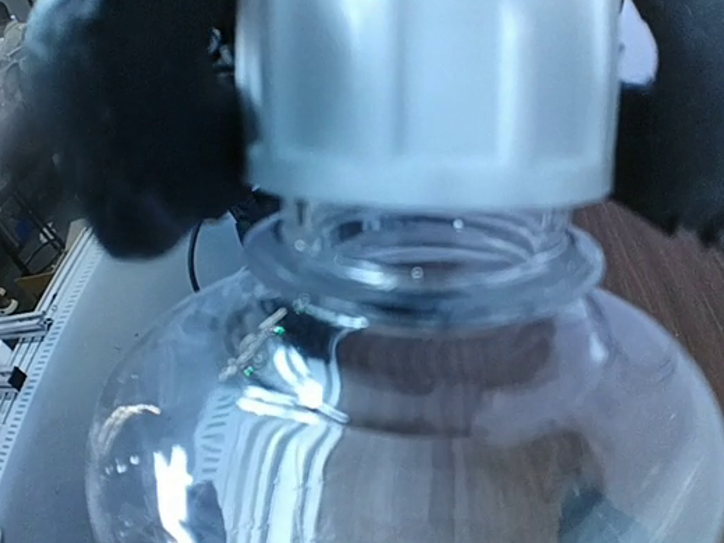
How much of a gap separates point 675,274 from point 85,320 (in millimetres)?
762

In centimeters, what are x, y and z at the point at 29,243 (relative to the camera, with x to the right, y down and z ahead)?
(-206.6, -14.4, 244.9)

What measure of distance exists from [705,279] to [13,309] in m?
2.969

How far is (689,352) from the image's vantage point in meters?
0.341

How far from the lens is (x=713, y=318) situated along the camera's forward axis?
35.2 centimetres

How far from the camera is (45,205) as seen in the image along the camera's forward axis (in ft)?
9.472

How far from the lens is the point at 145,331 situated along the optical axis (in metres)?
0.570

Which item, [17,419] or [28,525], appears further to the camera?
[17,419]

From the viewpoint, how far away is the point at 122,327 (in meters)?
0.590

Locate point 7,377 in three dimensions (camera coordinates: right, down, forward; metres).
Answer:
(-0.530, 0.165, 0.561)

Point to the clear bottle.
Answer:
[405,444]

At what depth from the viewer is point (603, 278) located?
42.5 cm

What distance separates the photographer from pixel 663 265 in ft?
1.342

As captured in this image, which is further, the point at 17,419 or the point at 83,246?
the point at 83,246

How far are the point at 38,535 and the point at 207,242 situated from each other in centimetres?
45.4

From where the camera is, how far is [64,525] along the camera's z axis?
0.396 meters

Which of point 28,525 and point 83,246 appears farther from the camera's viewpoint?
point 83,246

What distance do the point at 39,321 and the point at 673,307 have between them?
2.802 feet
